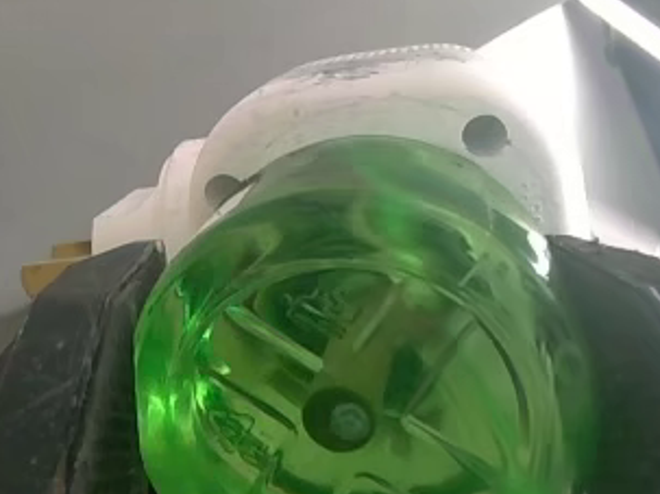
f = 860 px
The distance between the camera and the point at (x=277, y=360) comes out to 85 mm.
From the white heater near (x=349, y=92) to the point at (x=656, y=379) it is 63 mm.
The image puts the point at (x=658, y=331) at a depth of 73 mm.
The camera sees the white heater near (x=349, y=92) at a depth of 120 mm.
